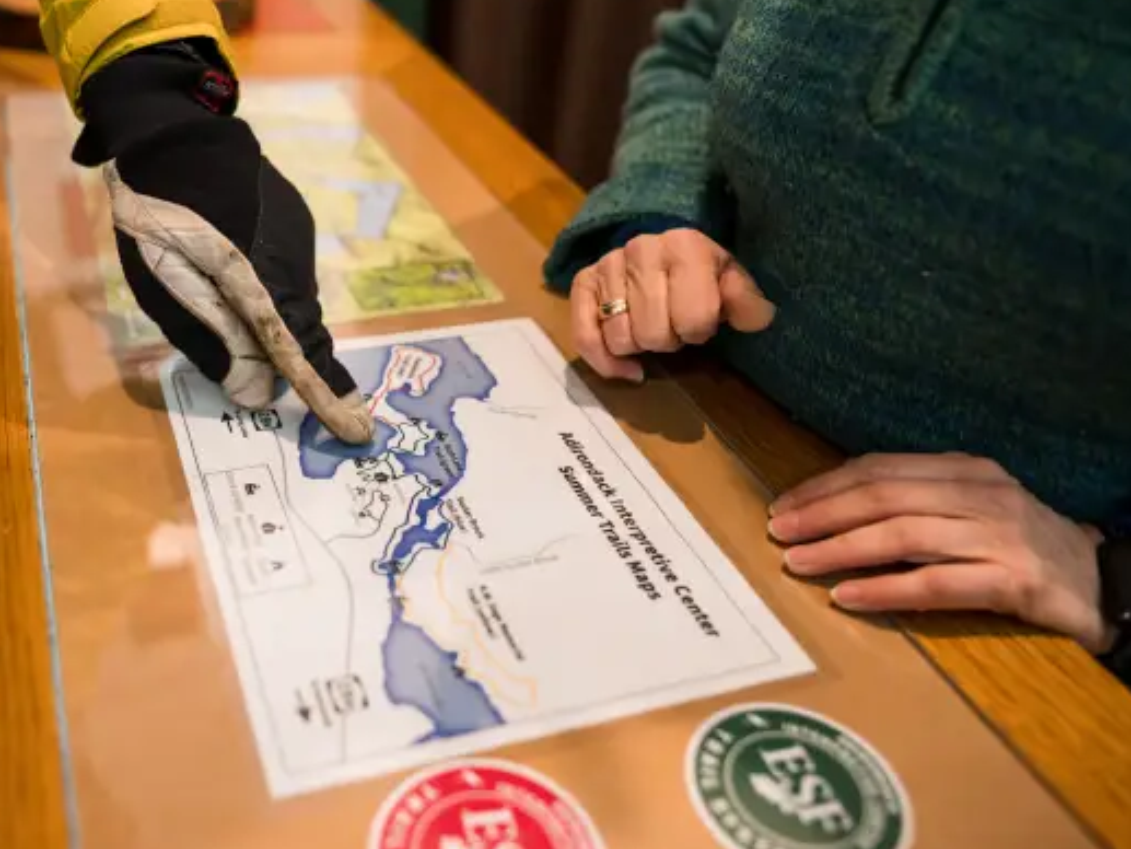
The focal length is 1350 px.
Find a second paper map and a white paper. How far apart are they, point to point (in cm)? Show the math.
Second paper map: at (342, 204), depth ≈ 82.3 cm
White paper: at (453, 563), depth ≈ 55.0 cm
Offset across the image ≈ 20.9 cm
Depth offset = 82.3 − 55.0 = 27.3 cm
Distance = √(offset across the image² + depth offset²) = √(20.9² + 27.3²) = 34.4 cm
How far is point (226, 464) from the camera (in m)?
0.596
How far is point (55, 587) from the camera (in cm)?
53.4
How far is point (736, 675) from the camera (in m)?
0.515
